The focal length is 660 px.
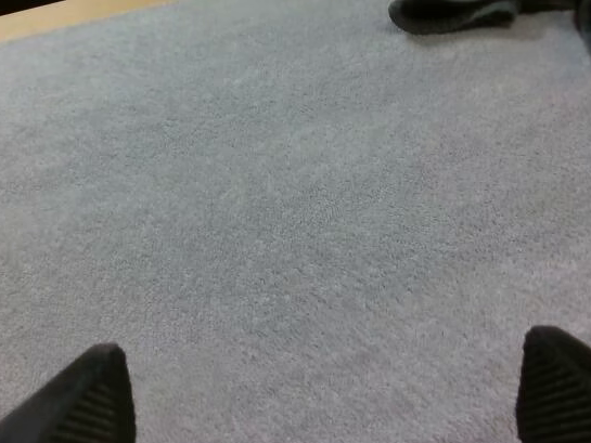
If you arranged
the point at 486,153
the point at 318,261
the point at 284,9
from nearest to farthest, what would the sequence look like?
the point at 318,261, the point at 486,153, the point at 284,9

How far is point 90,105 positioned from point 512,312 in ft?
1.229

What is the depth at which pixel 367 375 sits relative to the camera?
14.36 inches

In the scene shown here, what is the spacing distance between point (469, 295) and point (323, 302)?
0.285 ft

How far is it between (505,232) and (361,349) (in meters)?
0.128

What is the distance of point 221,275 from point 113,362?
324 mm

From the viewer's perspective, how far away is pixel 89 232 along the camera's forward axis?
456 mm

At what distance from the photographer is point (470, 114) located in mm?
509

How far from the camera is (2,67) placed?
607 mm

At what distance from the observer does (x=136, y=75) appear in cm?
58.2

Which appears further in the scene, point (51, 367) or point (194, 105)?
point (194, 105)

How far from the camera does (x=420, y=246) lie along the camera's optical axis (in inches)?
16.68

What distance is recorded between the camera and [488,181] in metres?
0.458

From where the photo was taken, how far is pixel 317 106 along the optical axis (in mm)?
531

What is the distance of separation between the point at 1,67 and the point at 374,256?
15.85 inches

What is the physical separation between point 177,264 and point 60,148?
164 mm

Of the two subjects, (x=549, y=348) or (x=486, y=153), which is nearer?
(x=549, y=348)

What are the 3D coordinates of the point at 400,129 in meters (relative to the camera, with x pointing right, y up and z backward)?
(0.080, 0.070, -0.504)

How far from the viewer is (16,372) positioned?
1.258 ft

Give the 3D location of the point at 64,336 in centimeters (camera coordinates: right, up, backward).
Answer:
(-13.8, -6.9, -39.8)

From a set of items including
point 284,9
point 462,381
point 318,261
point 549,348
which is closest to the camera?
point 549,348

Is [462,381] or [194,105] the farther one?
[194,105]

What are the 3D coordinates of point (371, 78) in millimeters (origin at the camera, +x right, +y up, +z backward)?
(63, 119, -551)
